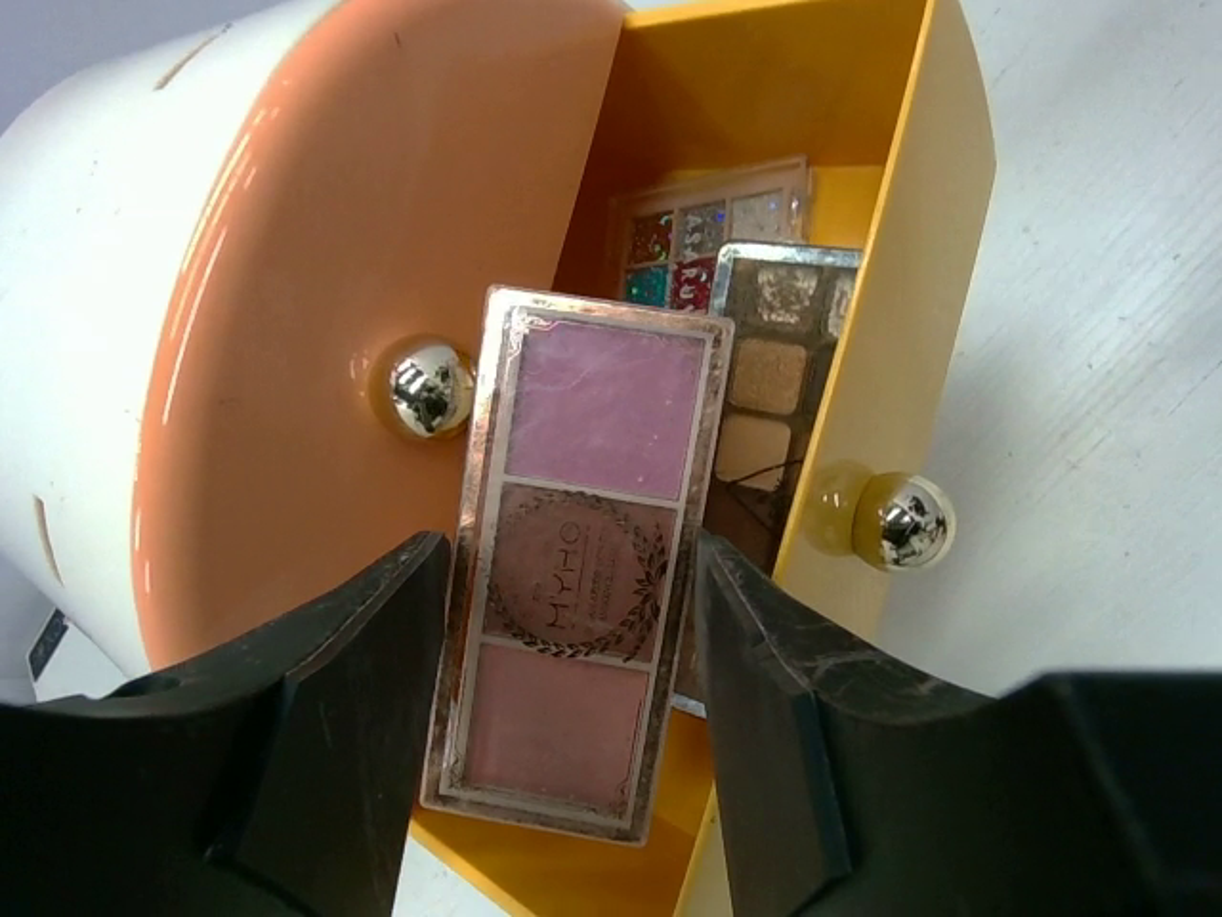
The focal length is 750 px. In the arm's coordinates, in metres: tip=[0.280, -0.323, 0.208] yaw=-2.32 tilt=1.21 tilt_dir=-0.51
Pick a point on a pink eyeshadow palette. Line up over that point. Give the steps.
Pink eyeshadow palette: pixel (583, 639)
Spot straight below the gripper: (569, 550)
Gap right in the image ≈ 0.005 m
Gap up in the image ≈ -0.017 m
Image right, in the arm's axes = (cos(yaw), sin(yaw)) = (cos(-2.32), sin(-2.32)) = (-0.681, -0.732)
Image up, in the arm's axes = (-sin(yaw), cos(yaw)) = (0.732, -0.681)
Move = gap right × image right + gap up × image up = 0.005 × (-0.681, -0.732) + (-0.017) × (0.732, -0.681) = (-0.016, 0.008) m
New position = tip + move = (0.280, -0.323) + (-0.016, 0.008) = (0.264, -0.315) m
Length of the move = √((-0.016)² + 0.008²) = 0.018 m
Lined up before the move (within 0.02 m)? 0.018 < 0.02, so yes
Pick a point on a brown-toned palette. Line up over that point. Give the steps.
Brown-toned palette: pixel (776, 384)
Spot straight below the gripper: (569, 550)
Gap right in the image ≈ 0.024 m
Gap up in the image ≈ 0.049 m
Image right, in the arm's axes = (cos(yaw), sin(yaw)) = (cos(-2.32), sin(-2.32)) = (-0.681, -0.732)
Image up, in the arm's axes = (-sin(yaw), cos(yaw)) = (0.732, -0.681)
Move = gap right × image right + gap up × image up = 0.024 × (-0.681, -0.732) + 0.049 × (0.732, -0.681) = (0.020, -0.051) m
New position = tip + move = (0.280, -0.323) + (0.020, -0.051) = (0.300, -0.374) m
Length of the move = √(0.020² + (-0.051)²) = 0.055 m
Lined up before the move (within 0.02 m)? 0.055 ≥ 0.02, so no
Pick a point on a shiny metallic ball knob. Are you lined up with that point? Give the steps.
Shiny metallic ball knob: pixel (900, 518)
Spot straight below the gripper: (569, 550)
Gap right in the image ≈ 0.055 m
Gap up in the image ≈ 0.009 m
Image right, in the arm's axes = (cos(yaw), sin(yaw)) = (cos(-2.32), sin(-2.32)) = (-0.681, -0.732)
Image up, in the arm's axes = (-sin(yaw), cos(yaw)) = (0.732, -0.681)
Move = gap right × image right + gap up × image up = 0.055 × (-0.681, -0.732) + 0.009 × (0.732, -0.681) = (-0.031, -0.046) m
New position = tip + move = (0.280, -0.323) + (-0.031, -0.046) = (0.249, -0.369) m
Length of the move = √((-0.031)² + (-0.046)²) = 0.055 m
Lined up (within 0.02 m)? 0.055 ≥ 0.02, so no
